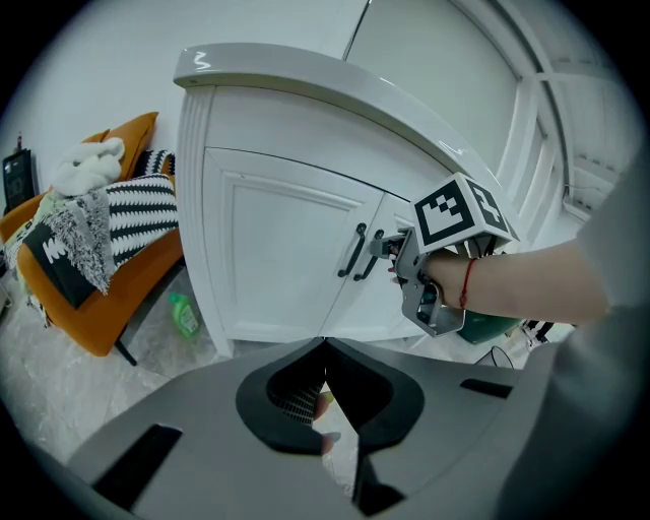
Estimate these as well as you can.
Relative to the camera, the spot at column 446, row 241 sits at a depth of 4.4 inches.
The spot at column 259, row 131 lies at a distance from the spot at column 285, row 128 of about 1.4 inches.
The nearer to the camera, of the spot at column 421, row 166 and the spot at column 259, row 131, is the spot at column 259, row 131.
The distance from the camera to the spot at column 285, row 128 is 6.5 inches.
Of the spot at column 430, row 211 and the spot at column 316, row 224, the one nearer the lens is the spot at column 430, row 211.
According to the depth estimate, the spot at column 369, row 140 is 7.4 inches from the camera.
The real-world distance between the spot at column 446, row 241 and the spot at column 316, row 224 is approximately 7.7 inches.
